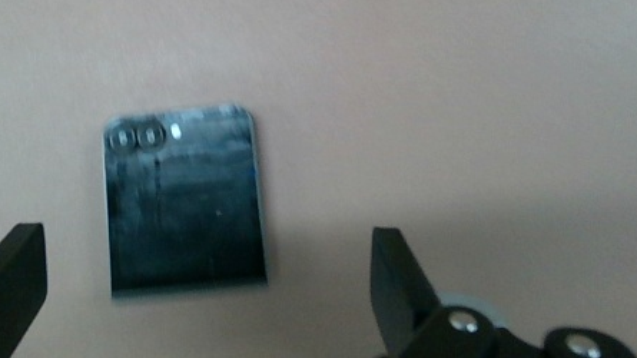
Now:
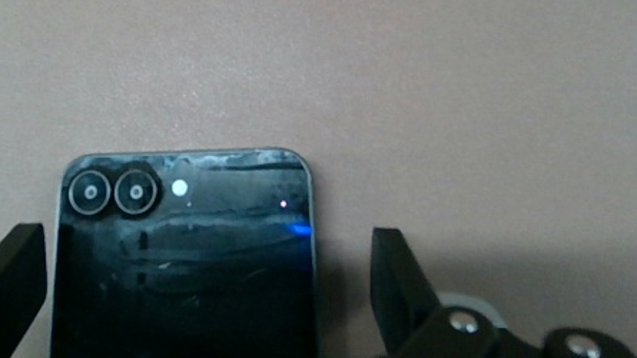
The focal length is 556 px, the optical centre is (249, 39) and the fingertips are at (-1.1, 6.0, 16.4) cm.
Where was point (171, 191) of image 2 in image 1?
[171, 135]
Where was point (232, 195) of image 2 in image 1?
[208, 135]
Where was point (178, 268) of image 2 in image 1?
[179, 180]
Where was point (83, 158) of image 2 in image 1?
[112, 118]
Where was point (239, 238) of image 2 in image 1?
[213, 159]
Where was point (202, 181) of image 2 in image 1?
[190, 128]
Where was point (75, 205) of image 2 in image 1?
[110, 149]
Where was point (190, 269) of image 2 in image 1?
[187, 181]
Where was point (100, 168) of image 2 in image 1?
[127, 124]
